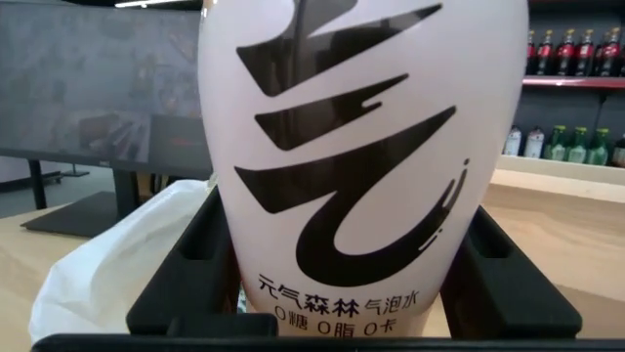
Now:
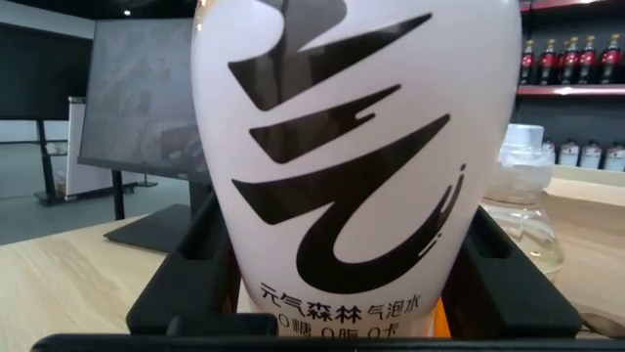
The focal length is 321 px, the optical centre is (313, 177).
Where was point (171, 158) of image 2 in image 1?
[91, 147]
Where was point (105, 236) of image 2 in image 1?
[23, 225]
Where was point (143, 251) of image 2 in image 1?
[66, 238]
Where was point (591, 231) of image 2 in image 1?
hidden
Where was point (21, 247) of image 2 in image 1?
out of view
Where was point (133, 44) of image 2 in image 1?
[41, 30]
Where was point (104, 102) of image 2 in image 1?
[11, 89]
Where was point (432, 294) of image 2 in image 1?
on the gripper
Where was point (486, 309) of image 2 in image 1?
on the gripper
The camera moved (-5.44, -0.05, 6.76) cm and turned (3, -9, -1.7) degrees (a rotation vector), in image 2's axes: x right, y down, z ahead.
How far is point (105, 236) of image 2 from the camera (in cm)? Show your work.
In image 1: (23, 225)
Lens distortion: small
With the camera's turn undone = (23, 225) rotated by (-3, 9, 1.7) degrees = (101, 229)
Disparity in y = 229 - 236 = -7 px, too small to triangulate
Depth by eye ≈ 55.3 cm
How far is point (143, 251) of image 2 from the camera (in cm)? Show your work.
In image 1: (66, 238)
Lens distortion: small
With the camera's turn undone = (66, 238) rotated by (-3, 9, 1.7) degrees = (134, 243)
Disparity in x = 134 - 143 = -9 px, too small to triangulate
Depth by eye ≈ 51.8 cm
